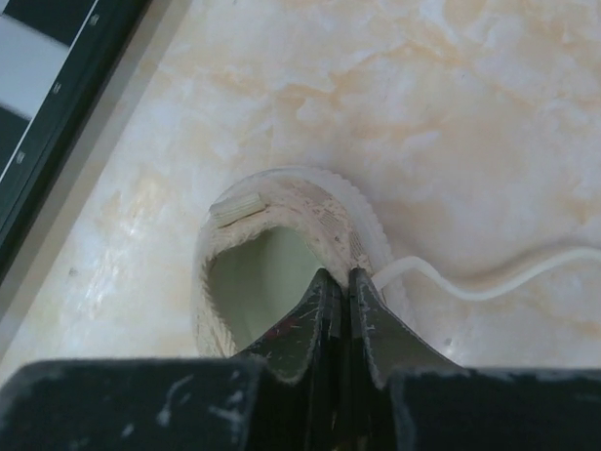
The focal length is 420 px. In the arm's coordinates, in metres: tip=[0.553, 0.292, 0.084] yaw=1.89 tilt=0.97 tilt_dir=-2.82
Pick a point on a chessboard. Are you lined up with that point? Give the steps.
Chessboard: at (35, 35)
Going straight down, the gripper lands at: (348, 273)
Gap right in the image: about -0.143 m
Gap up in the image: about 0.107 m
Image right, in the arm's axes = (cos(yaw), sin(yaw)) = (cos(1.89), sin(1.89)) = (-0.314, 0.949)
Image up, in the arm's axes = (-sin(yaw), cos(yaw)) = (-0.949, -0.314)
Move = gap right * image right + gap up * image up = -0.143 * (-0.314, 0.949) + 0.107 * (-0.949, -0.314) = (-0.057, -0.169) m
New position = tip + move = (0.553, 0.292) + (-0.057, -0.169) = (0.496, 0.123) m
Distance to move = sqrt((-0.057)^2 + (-0.169)^2) = 0.178 m
Lined up (within 0.02 m)? 0.178 >= 0.02, so no
